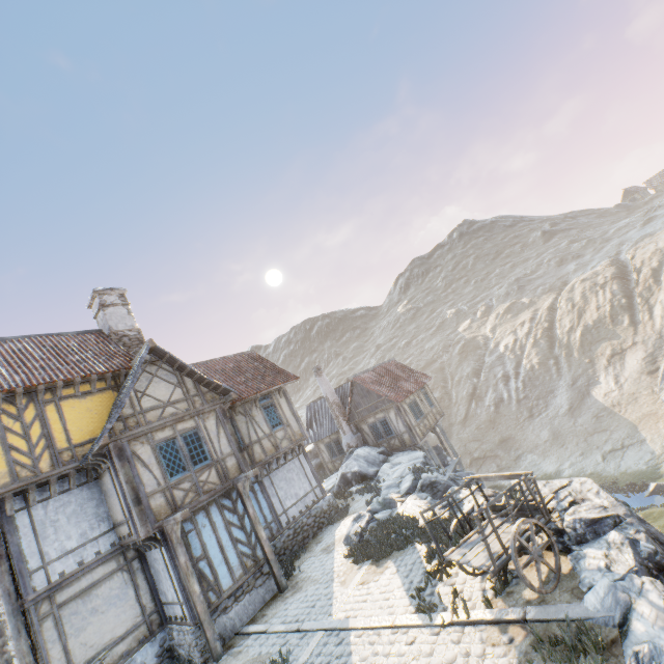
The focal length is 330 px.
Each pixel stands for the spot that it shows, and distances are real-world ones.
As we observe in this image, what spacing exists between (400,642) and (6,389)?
13.0 m

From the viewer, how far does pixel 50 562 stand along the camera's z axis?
990 centimetres

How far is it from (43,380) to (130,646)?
8.92 m

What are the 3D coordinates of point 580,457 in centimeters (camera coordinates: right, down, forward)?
(2169, 1091, 2898)

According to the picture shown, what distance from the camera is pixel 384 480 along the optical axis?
17188 mm

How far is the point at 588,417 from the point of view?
3222cm

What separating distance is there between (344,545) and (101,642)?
7.90 m

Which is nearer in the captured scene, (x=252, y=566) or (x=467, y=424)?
(x=252, y=566)

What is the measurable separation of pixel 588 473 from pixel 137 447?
106 feet

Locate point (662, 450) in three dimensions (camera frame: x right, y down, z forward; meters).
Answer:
(23.83, 8.57, 23.94)

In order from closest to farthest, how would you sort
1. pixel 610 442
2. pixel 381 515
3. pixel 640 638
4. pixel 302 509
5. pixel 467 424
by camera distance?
1. pixel 640 638
2. pixel 381 515
3. pixel 302 509
4. pixel 610 442
5. pixel 467 424

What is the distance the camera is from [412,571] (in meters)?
8.80

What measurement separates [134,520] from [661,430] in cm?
3503

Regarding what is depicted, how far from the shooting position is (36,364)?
1211cm

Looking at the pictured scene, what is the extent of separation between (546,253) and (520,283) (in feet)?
57.4

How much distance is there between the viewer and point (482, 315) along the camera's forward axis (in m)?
68.9

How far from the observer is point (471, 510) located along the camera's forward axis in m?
9.93

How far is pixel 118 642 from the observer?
10.1m

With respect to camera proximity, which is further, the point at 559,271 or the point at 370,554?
the point at 559,271

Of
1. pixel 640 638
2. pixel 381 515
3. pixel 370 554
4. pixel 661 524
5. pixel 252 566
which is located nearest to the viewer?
pixel 640 638

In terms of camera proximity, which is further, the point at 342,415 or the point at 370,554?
the point at 342,415

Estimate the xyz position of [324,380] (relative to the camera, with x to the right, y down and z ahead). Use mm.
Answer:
(-598, 3705, 25500)

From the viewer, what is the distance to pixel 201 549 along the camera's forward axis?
430 inches
